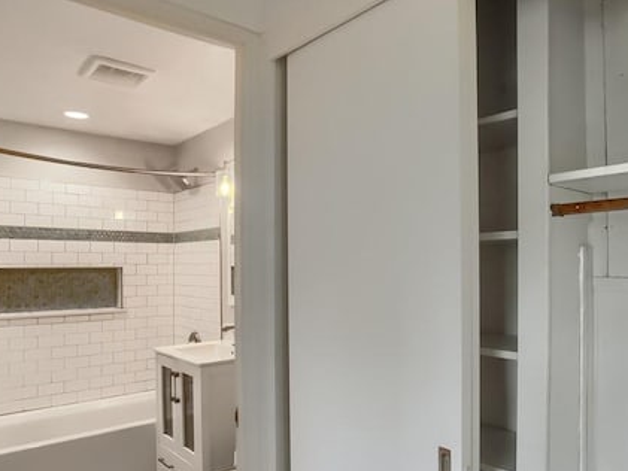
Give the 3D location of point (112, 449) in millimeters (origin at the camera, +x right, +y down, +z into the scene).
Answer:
(-1213, 1302, 3145)

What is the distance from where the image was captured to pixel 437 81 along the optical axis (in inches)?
46.6

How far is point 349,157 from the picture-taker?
1439 mm

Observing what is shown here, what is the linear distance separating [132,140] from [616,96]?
3.66 meters

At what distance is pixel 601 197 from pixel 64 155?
3.71 metres

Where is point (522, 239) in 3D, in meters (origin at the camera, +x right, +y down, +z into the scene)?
(0.52, 0.01, 1.24)

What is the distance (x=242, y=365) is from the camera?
5.73 ft

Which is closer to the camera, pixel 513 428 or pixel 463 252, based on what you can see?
pixel 463 252

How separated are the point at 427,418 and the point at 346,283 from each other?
44 centimetres

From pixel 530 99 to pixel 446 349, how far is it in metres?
0.65

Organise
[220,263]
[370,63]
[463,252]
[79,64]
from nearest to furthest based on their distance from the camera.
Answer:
[463,252] → [370,63] → [79,64] → [220,263]

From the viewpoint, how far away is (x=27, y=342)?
3725 millimetres

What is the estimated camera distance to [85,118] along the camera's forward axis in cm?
366

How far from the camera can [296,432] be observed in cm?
163

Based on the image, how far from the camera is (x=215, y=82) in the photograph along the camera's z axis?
2.98 metres

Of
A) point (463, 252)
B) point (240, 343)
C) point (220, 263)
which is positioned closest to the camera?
point (463, 252)

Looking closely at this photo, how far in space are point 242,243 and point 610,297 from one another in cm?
114

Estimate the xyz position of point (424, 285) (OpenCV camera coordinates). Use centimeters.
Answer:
(26, 12, 119)

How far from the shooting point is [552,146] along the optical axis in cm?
121

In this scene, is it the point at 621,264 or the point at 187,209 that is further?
the point at 187,209

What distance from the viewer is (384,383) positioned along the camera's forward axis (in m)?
1.30

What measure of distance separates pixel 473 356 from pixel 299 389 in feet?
2.24

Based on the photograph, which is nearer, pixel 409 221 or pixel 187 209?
pixel 409 221
